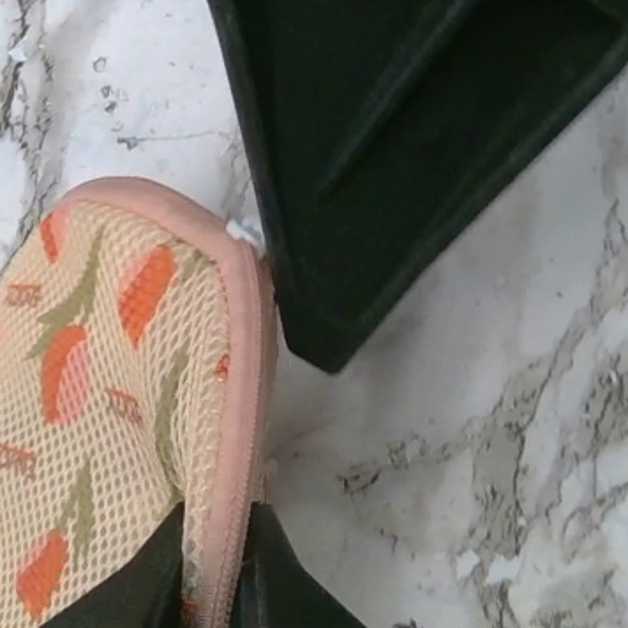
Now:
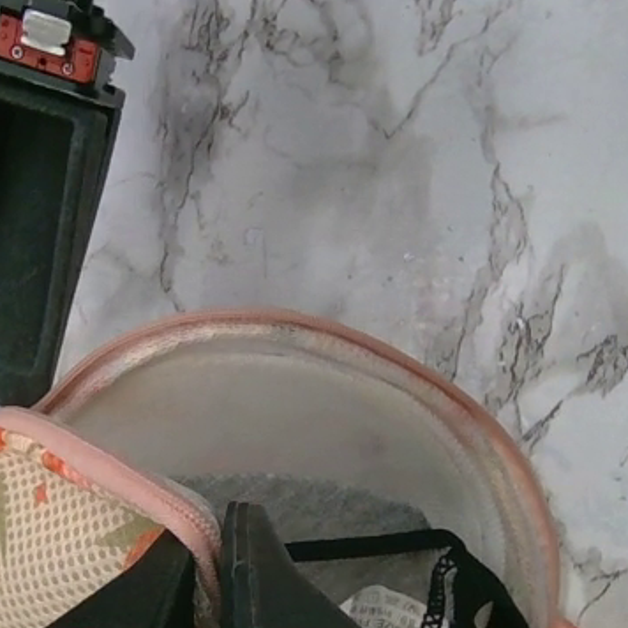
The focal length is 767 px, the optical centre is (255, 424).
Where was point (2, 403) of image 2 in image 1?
moved
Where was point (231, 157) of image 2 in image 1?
hidden
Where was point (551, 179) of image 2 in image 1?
out of view
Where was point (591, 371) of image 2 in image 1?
out of view
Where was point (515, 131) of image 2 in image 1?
out of view
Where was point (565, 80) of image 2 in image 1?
out of view
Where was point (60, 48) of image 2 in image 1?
out of view
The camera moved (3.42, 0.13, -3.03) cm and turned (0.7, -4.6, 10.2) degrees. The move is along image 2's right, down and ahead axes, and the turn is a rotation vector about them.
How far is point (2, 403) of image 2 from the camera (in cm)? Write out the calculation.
In image 1: it moved, so can't triangulate
Depth by eye ≈ 19.7 cm
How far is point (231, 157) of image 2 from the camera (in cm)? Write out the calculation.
In image 1: hidden, so can't triangulate
Depth by eye ≈ 29.0 cm
